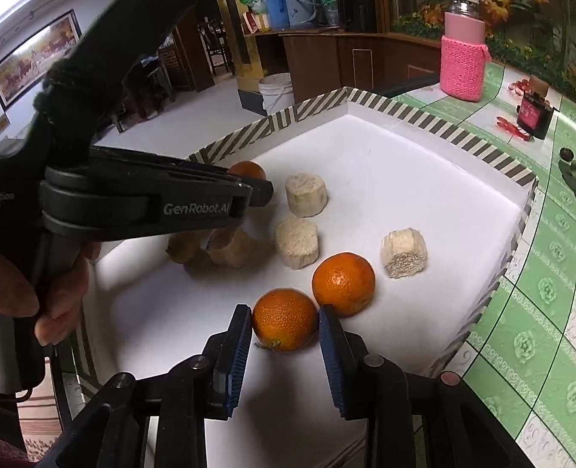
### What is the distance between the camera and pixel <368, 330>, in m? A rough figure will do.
0.13

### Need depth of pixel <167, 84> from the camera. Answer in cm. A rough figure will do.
297

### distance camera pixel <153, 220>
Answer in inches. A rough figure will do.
3

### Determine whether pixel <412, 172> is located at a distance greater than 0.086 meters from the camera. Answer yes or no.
yes

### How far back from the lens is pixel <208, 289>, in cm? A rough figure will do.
16

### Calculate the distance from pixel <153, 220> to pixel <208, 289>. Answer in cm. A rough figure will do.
9

